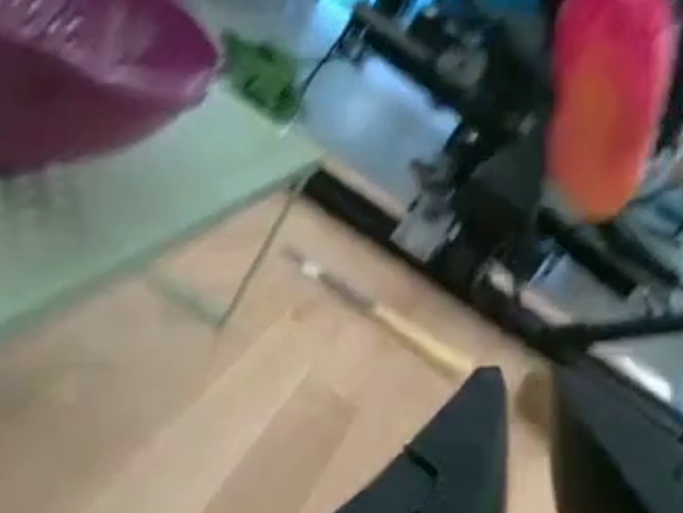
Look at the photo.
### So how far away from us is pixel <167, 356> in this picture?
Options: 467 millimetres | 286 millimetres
467 millimetres

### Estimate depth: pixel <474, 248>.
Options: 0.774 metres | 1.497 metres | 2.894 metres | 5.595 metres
0.774 metres

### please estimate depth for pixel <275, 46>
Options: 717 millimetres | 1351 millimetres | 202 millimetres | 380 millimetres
717 millimetres

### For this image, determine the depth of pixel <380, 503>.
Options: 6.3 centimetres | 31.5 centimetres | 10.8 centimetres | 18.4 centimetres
6.3 centimetres

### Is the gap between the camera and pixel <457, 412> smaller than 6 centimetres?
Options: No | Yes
No

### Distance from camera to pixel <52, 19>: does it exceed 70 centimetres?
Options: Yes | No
No

